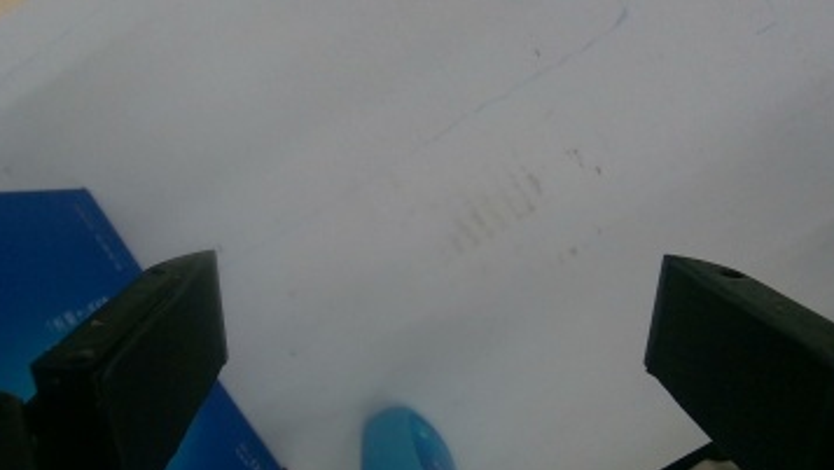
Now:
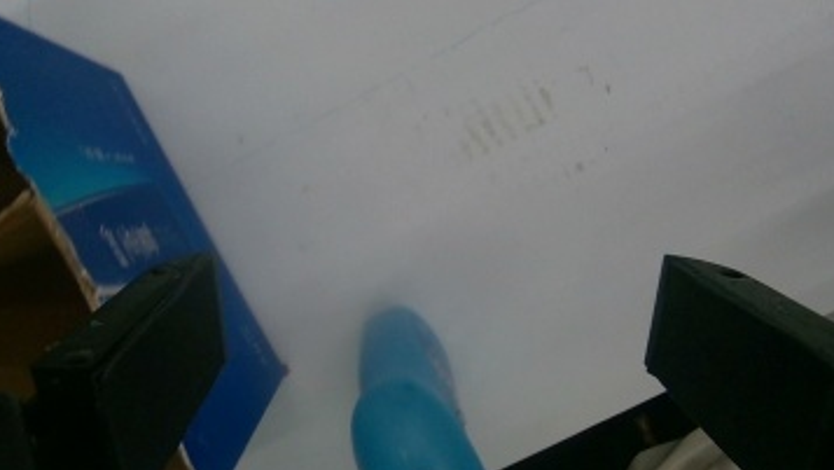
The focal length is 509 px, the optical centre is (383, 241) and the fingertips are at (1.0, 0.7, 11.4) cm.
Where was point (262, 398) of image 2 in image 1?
out of view
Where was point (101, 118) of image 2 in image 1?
[67, 259]
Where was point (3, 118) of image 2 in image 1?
out of view
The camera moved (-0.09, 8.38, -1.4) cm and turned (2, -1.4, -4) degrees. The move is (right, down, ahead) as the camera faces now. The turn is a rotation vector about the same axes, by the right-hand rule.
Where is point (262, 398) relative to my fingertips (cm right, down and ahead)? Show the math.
Same point in image 1: out of view, so can't triangulate
Depth by eye ≈ 32.0 cm
Right of the camera = (x - centre x) × depth / focal length = (262 - 383) × 32.0 / 509 = -7.6 cm
Down from the camera = (y - centre y) × depth / focal length = (398 - 241) × 32.0 / 509 = 9.9 cm
From the fingertips = (right, down, depth) - fingertips = (-7.6, 9.9, 32.0) - (1.0, 0.7, 11.4) = (-8.6, 9.2, 20.6) cm
Between the fingers? no
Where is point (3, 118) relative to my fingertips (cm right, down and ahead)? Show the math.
Same point in image 1: out of view, so can't triangulate
Depth by eye ≈ 20.5 cm
Right of the camera ≈ -15.5 cm
Down from the camera ≈ -5.0 cm
From the fingertips = (right, down, depth) - fingertips = (-15.5, -5.0, 20.5) - (1.0, 0.7, 11.4) = (-16.5, -5.7, 9.1) cm
Between the fingers? no
